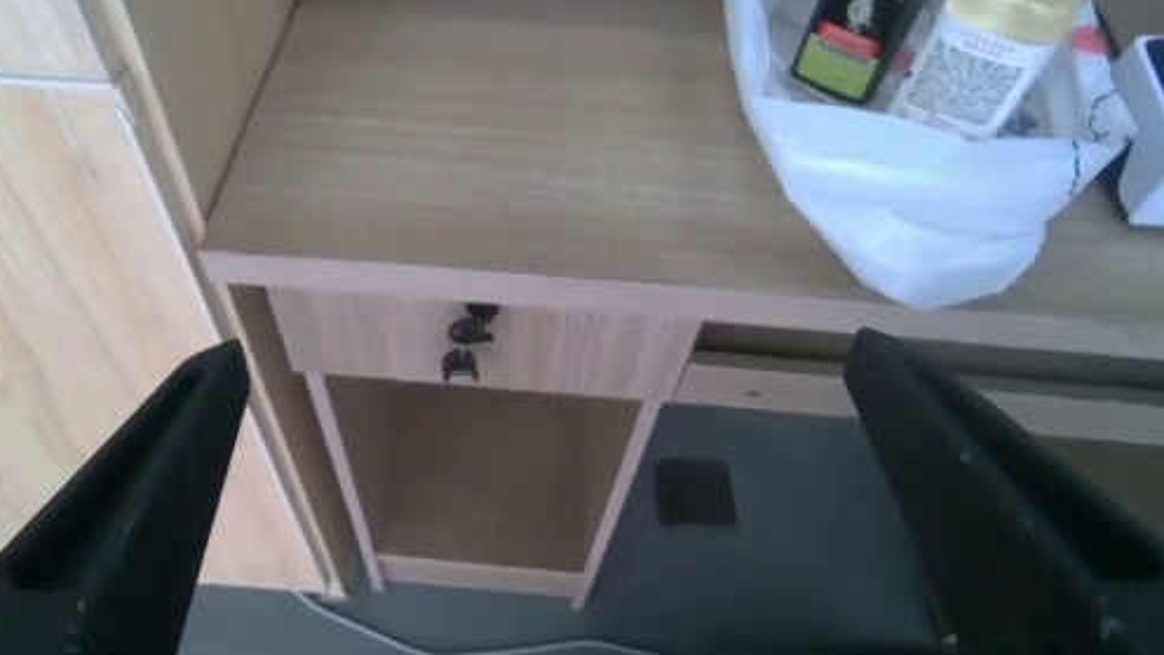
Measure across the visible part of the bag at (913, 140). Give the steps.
True size ≈ 20.6 cm
Edges: (745, 111), (1099, 172)
Size in pixels = sqrt((1099 - 745)^2 + (172 - 111)^2) = 359 px
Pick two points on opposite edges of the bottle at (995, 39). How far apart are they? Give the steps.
True size ≈ 5.8 cm
Edges: (944, 11), (1043, 65)
Size in pixels = sqrt((1043 - 944)^2 + (65 - 11)^2) = 113 px
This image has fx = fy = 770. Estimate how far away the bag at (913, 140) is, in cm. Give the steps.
Depth = focal length * true size / size in pixels = 770 * 20.6 / 359 = 44.2 cm
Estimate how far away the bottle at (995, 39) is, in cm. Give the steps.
Depth = focal length * true size / size in pixels = 770 * 5.8 / 113 = 39.5 cm
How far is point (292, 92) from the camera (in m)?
0.56
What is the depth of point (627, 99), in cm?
56.5
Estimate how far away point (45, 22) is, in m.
0.36
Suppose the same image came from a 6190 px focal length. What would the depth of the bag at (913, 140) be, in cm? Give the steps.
Depth = focal length * true size / size in pixels = 6190 * 20.6 / 359 = 355.2 cm
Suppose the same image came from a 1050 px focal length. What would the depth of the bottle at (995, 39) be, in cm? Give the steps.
Depth = focal length * true size / size in pixels = 1050 * 5.8 / 113 = 53.9 cm
